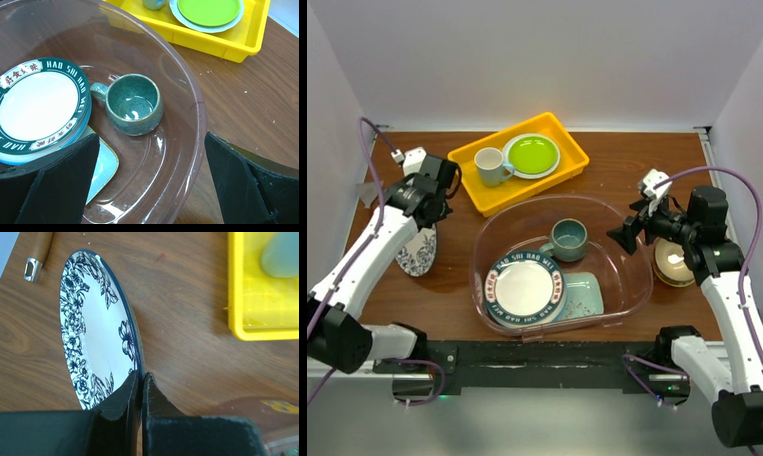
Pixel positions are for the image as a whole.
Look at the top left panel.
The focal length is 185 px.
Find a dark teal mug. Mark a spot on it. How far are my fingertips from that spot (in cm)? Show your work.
Where the fingertips would meet: at (151, 136), depth ≈ 14.9 cm
Dark teal mug: at (133, 104), depth ≈ 38.7 cm
Ahead = object depth - fingertip depth = 38.7 - 14.9 = 23.8 cm
Right of the fingertips ≈ -4.0 cm
Down from the fingertips ≈ -3.9 cm
Straight-line distance = √(ahead² + right² + down²) = √(23.8² + (-4.0)² + (-3.9)²) = 24.4 cm
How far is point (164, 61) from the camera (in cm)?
27.7
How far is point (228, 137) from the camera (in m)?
0.377
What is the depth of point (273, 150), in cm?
36.8
